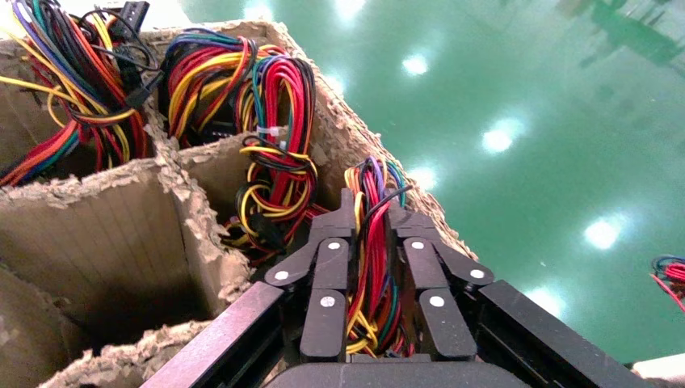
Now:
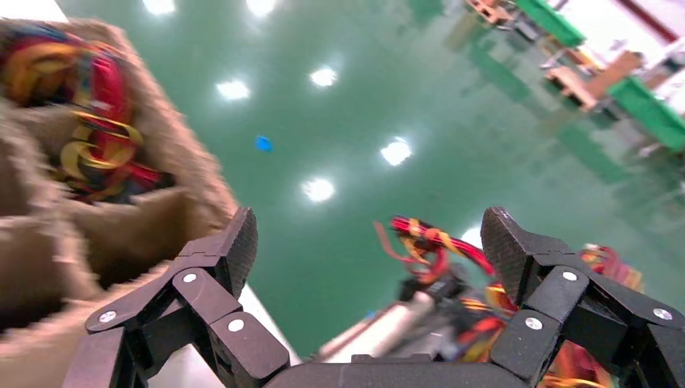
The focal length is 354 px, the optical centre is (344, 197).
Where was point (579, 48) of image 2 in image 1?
out of view
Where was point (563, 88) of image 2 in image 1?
out of view
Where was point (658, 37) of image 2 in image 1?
out of view
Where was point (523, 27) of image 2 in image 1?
out of view
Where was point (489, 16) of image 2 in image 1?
out of view
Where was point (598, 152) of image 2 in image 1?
out of view
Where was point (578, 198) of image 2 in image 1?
out of view
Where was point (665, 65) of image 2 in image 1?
out of view
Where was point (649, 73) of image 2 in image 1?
out of view
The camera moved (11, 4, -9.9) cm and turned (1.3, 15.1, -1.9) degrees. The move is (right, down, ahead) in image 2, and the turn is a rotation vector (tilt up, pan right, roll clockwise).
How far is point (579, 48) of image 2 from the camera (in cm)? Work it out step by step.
Same point in image 1: out of view, so can't triangulate
Depth by eye ≈ 489.5 cm
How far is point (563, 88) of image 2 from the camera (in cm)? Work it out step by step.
Same point in image 1: out of view, so can't triangulate
Depth by eye ≈ 484.5 cm
